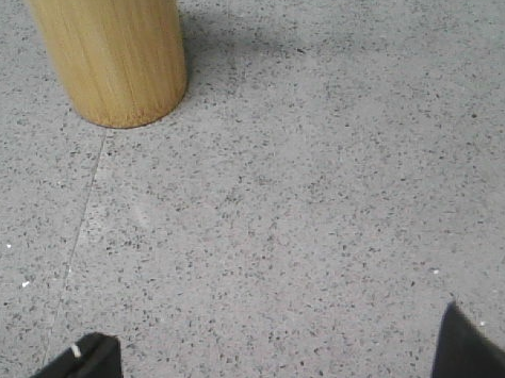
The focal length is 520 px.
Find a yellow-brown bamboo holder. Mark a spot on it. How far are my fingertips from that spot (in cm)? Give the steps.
Where the fingertips would meet: at (278, 366), depth ≈ 11.7 cm
Yellow-brown bamboo holder: at (111, 32), depth ≈ 27.7 cm
Ahead = object depth - fingertip depth = 27.7 - 11.7 = 16.0 cm
Right of the fingertips ≈ -8.4 cm
Down from the fingertips ≈ -13.2 cm
Distance = √(ahead² + right² + down²) = √(16.0² + (-8.4)² + (-13.2)²) = 22.4 cm
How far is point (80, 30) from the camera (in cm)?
27.4
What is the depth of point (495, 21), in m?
0.394
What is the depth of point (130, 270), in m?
0.287
